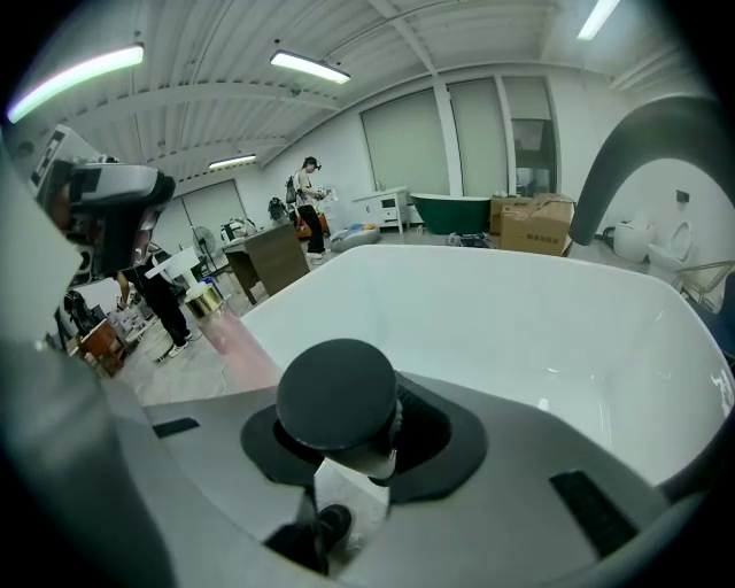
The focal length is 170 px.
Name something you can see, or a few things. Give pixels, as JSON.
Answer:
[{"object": "small black fitting", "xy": [331, 525]}]

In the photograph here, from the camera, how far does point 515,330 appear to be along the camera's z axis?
549 millimetres

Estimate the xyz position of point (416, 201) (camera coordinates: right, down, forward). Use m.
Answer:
(0.791, -1.404, 2.543)

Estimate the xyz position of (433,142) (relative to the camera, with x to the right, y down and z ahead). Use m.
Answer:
(1.166, -2.560, 2.387)

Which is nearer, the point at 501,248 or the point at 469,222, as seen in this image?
the point at 501,248

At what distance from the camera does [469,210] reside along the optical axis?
86.31 inches

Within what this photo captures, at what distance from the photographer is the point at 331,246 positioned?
10.228 ft

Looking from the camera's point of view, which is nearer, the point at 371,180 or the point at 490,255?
the point at 490,255

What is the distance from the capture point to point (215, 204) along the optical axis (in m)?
3.98

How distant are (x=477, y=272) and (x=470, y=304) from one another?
0.13m

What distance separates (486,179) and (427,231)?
1374 millimetres

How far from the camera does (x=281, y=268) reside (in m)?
1.47

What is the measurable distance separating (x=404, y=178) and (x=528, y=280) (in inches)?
131.66

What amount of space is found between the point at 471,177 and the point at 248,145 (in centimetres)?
484.9

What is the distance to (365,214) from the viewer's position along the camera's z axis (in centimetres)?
328.5

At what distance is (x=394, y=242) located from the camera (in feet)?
8.82

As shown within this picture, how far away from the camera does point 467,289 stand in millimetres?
608

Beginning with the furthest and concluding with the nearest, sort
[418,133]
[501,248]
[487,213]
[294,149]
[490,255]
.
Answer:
[294,149] → [418,133] → [487,213] → [501,248] → [490,255]
